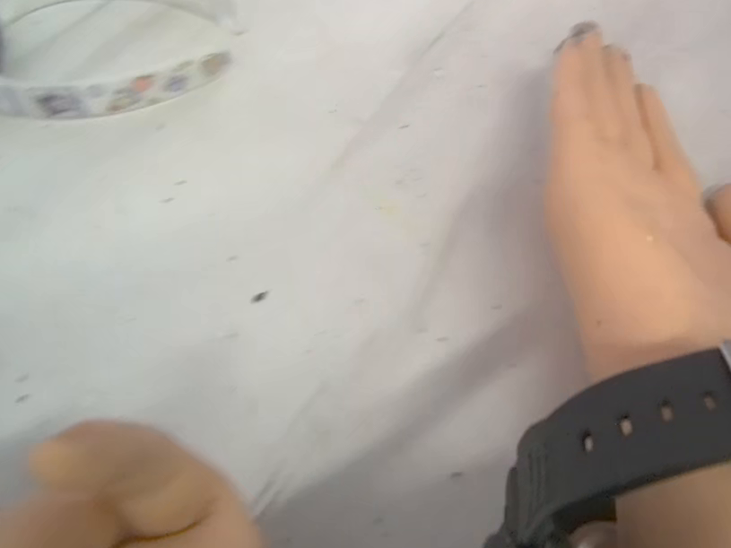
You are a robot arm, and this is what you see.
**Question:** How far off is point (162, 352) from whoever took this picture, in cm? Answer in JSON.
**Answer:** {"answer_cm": 19.3}

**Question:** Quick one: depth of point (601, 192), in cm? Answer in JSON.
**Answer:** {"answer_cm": 16.6}

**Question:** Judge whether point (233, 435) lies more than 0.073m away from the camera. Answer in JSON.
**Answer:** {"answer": true}

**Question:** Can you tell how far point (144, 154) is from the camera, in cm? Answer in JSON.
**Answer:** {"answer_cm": 23.5}

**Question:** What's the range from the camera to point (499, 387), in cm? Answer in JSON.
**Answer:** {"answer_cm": 17.4}

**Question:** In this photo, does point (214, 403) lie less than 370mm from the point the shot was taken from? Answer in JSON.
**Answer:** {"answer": true}

